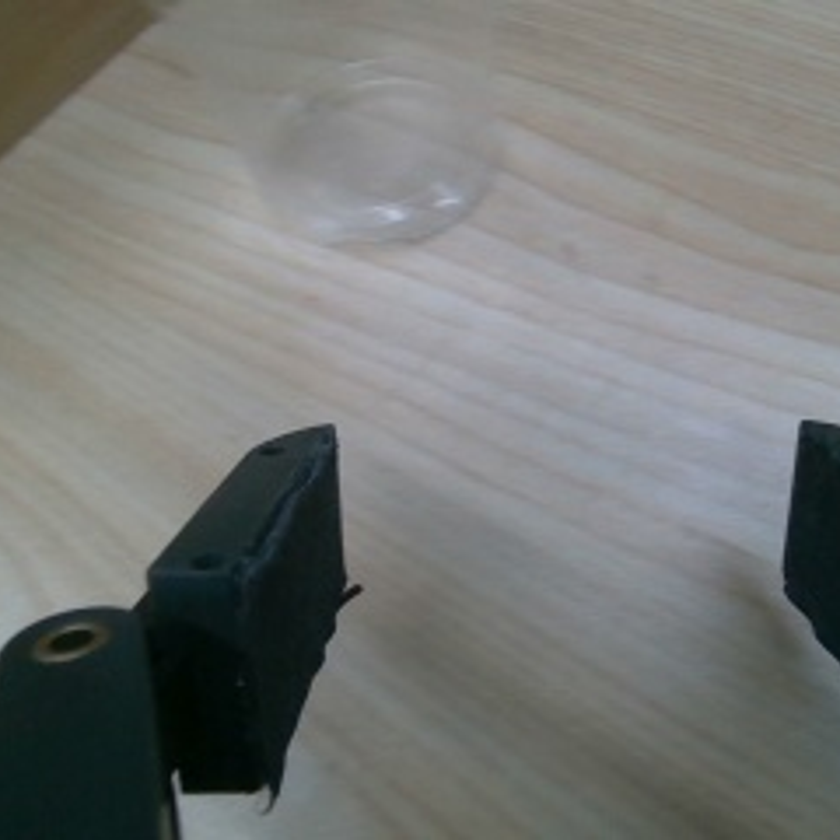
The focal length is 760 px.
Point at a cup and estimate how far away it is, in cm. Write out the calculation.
Pixel: (348, 78)
Edges: (229, 120), (495, 120)
Apparent size = 495 - 229 = 266 px
Real size ~ 5.9 cm
Distance from the camera = focal length * real size / apparent size = 760 * 5.9 / 266 = 16.9 cm
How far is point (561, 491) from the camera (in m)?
0.12
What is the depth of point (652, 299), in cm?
13.8
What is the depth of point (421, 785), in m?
0.10
